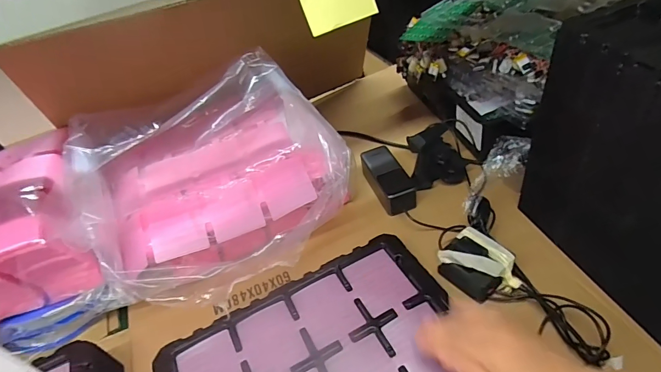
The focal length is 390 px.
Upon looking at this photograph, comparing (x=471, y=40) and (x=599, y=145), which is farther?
(x=471, y=40)

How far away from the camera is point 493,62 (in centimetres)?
63.1

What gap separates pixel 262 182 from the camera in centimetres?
57.1

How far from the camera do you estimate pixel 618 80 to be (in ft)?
1.280

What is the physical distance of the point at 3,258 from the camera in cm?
44.7

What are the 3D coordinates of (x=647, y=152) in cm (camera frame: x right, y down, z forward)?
(31.8, -3.4, 38.6)

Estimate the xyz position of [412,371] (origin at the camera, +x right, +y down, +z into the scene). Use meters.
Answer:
(0.095, 0.216, 0.448)

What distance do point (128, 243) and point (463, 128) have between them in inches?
23.20

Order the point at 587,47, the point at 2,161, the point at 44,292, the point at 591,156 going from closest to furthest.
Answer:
the point at 587,47 < the point at 591,156 < the point at 44,292 < the point at 2,161

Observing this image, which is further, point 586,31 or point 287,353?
point 287,353

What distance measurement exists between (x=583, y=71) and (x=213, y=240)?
0.499 m

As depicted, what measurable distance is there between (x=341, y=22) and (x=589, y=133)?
0.319 meters

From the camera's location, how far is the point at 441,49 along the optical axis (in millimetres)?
710

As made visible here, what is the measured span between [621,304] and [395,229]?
1.014 ft

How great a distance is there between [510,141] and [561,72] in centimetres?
15.1

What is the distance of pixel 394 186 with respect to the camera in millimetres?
678

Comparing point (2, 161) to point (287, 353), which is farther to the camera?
point (2, 161)

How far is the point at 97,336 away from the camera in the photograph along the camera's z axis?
0.582 meters

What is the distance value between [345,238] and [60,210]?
40.6 centimetres

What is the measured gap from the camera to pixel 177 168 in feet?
2.008

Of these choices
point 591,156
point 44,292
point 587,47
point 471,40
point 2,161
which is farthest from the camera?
point 471,40

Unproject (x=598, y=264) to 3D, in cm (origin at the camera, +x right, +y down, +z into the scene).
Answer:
(34.9, 10.2, 50.3)

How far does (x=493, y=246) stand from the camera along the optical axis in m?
0.530
